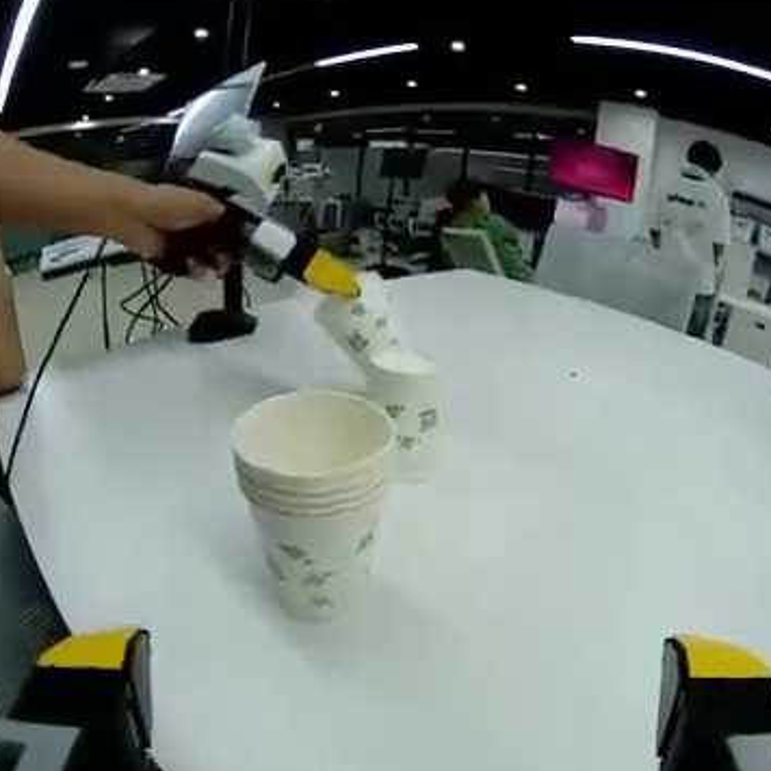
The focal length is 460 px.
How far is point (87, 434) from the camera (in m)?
0.35
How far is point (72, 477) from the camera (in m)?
0.30
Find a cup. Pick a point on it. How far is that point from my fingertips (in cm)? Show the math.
Where the fingertips would meet: pixel (441, 600), depth ≈ 12.8 cm
Cup: pixel (360, 323), depth ≈ 37.2 cm
Forward = object depth − fingertip depth = 37.2 − 12.8 = 24.4 cm
Right of the fingertips ≈ -4.7 cm
Down from the fingertips ≈ -13.1 cm
Straight-line distance = √(forward² + right² + down²) = √(24.4² + (-4.7)² + (-13.1)²) = 28.1 cm
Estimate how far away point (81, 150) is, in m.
4.13
